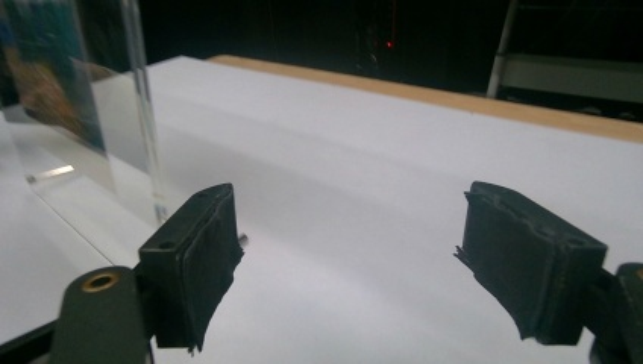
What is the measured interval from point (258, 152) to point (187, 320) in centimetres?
28.9

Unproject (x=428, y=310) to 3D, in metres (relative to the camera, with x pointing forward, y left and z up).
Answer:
(0.191, -0.062, -0.075)

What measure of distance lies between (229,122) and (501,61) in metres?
1.510

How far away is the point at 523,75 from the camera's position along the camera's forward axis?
1.500 meters

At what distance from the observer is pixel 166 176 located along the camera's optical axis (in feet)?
1.042

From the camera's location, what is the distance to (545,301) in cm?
6.8

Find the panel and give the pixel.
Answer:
(140, 97)

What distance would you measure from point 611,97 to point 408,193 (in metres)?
1.629

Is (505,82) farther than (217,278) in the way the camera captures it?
Yes

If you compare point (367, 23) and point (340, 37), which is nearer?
point (340, 37)

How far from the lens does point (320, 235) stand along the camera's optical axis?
244 millimetres

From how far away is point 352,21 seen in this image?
1.508 metres

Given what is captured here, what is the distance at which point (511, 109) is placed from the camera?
0.431 metres

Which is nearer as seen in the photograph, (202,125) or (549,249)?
(549,249)

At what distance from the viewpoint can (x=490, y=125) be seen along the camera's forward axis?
1.207 feet

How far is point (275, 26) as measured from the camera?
152.9cm

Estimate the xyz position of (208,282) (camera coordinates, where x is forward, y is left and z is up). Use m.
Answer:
(0.074, 0.025, -0.023)

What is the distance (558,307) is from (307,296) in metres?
0.154
